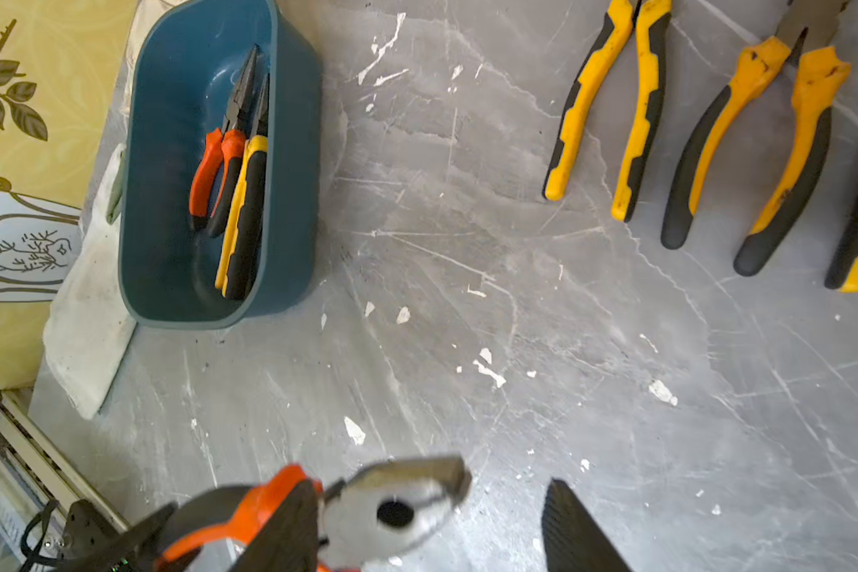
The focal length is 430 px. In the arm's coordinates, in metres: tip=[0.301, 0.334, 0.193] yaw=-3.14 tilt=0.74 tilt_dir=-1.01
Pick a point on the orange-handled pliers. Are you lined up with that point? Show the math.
Orange-handled pliers: at (225, 146)
Spot straight below the gripper: (464, 469)
Offset right in the picture ≈ -0.262 m
Offset up in the picture ≈ 0.179 m
Picture right, in the arm's axes = (cos(yaw), sin(yaw)) = (cos(-3.14), sin(-3.14)) = (-1.000, -0.002)
Picture up, in the arm's axes = (-sin(yaw), cos(yaw)) = (0.002, -1.000)
Move = offset right × picture right + offset up × picture up = -0.262 × (-1.000, -0.002) + 0.179 × (0.002, -1.000) = (0.262, -0.178) m
New position = tip + move = (0.301, 0.334) + (0.262, -0.178) = (0.563, 0.156) m
Distance to move = √(0.262² + (-0.178)²) = 0.317 m
Lined up (within 0.02 m)? 0.317 ≥ 0.02, so no
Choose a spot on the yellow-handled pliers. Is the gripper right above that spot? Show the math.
Yellow-handled pliers: at (641, 4)
Spot straight below the gripper: (464, 469)
Offset right in the picture ≈ 0.059 m
Offset up in the picture ≈ 0.209 m
Picture right, in the arm's axes = (cos(yaw), sin(yaw)) = (cos(-3.14), sin(-3.14)) = (-1.000, -0.002)
Picture up, in the arm's axes = (-sin(yaw), cos(yaw)) = (0.002, -1.000)
Move = offset right × picture right + offset up × picture up = 0.059 × (-1.000, -0.002) + 0.209 × (0.002, -1.000) = (-0.059, -0.209) m
New position = tip + move = (0.301, 0.334) + (-0.059, -0.209) = (0.242, 0.125) m
Distance to move = √((-0.059)² + (-0.209)²) = 0.217 m
Lined up (within 0.02 m)? 0.217 ≥ 0.02, so no
